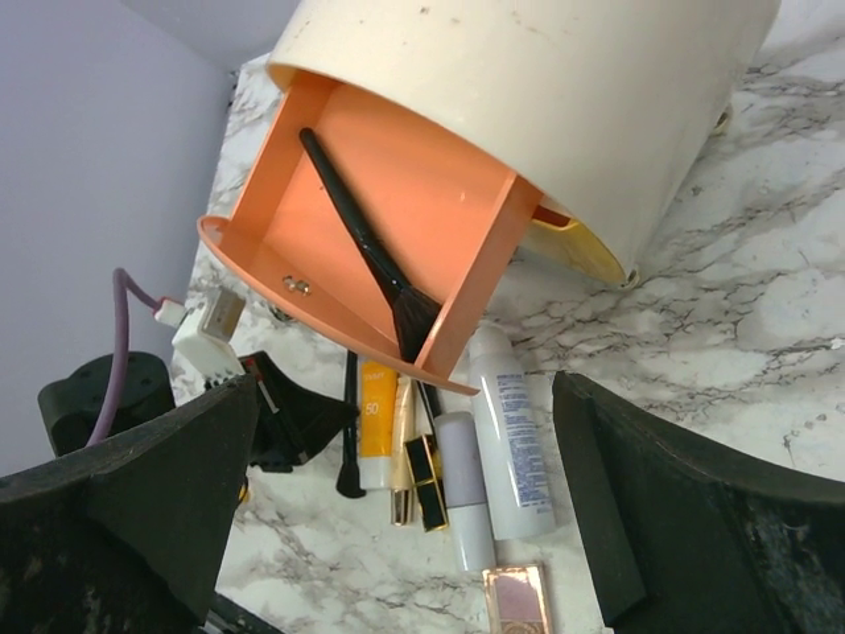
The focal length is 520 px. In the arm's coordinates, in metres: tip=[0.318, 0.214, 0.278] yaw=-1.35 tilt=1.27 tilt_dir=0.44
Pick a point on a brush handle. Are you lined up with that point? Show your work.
Brush handle: at (383, 264)
Going straight down, the gripper lands at: (639, 450)
Gap right in the picture ≈ -0.067 m
Gap up in the picture ≈ 0.085 m
Picture right, in the arm's axes = (cos(yaw), sin(yaw)) = (cos(-1.35), sin(-1.35)) = (0.219, -0.976)
Picture up, in the arm's axes = (-sin(yaw), cos(yaw)) = (0.976, 0.219)
Move = gap right · picture right + gap up · picture up = -0.067 · (0.219, -0.976) + 0.085 · (0.976, 0.219) = (0.068, 0.084) m
Target = tip + move = (0.318, 0.214) + (0.068, 0.084) = (0.386, 0.298) m
Length of the move = √(0.068² + 0.084²) = 0.108 m
Lined up (within 0.02 m)? 0.108 ≥ 0.02, so no
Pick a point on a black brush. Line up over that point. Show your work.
Black brush: at (415, 309)
Going straight down, the gripper lands at: (639, 450)
Gap right in the picture ≈ -0.046 m
Gap up in the picture ≈ 0.054 m
Picture right, in the arm's axes = (cos(yaw), sin(yaw)) = (cos(-1.35), sin(-1.35)) = (0.219, -0.976)
Picture up, in the arm's axes = (-sin(yaw), cos(yaw)) = (0.976, 0.219)
Move = gap right · picture right + gap up · picture up = -0.046 · (0.219, -0.976) + 0.054 · (0.976, 0.219) = (0.043, 0.057) m
Target = tip + move = (0.318, 0.214) + (0.043, 0.057) = (0.361, 0.271) m
Length of the move = √(0.043² + 0.057²) = 0.071 m
Lined up already (within 0.02 m)? 0.071 ≥ 0.02, so no
